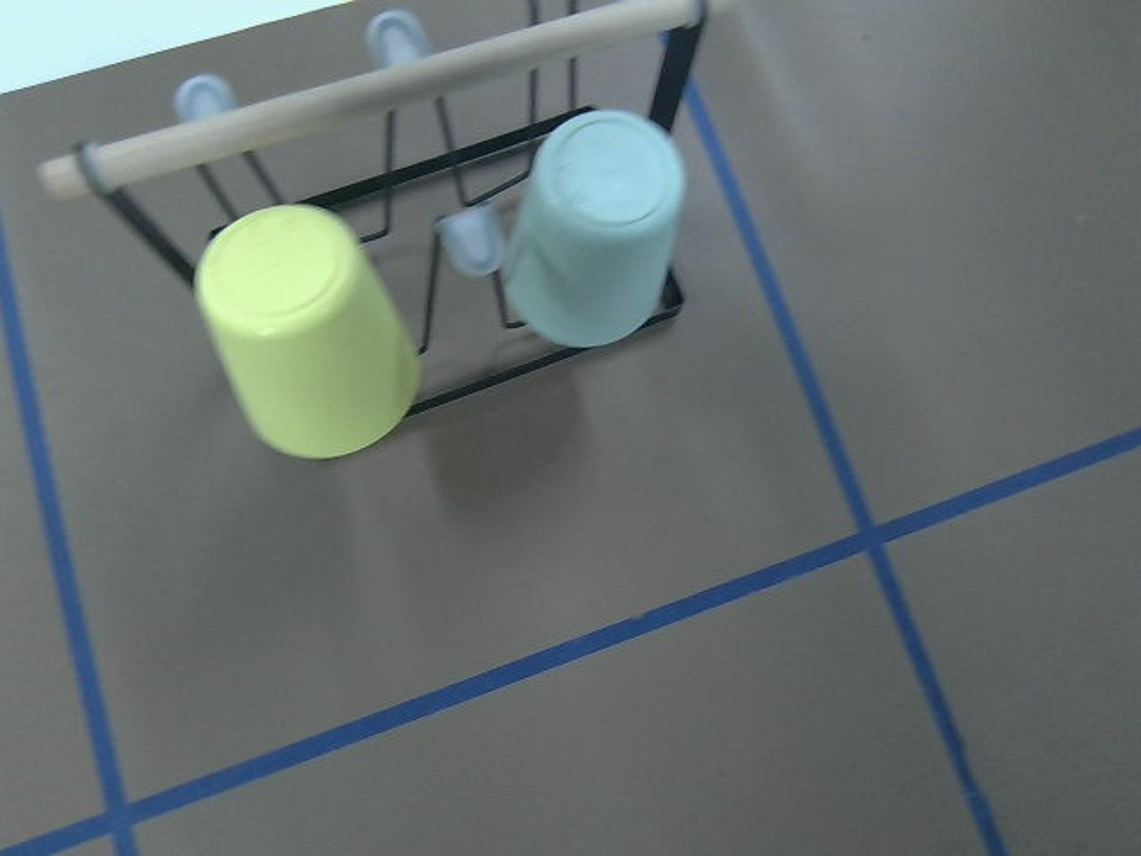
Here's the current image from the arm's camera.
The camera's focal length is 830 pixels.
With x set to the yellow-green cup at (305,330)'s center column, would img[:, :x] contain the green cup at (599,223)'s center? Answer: no
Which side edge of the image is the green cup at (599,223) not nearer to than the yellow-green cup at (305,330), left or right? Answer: left
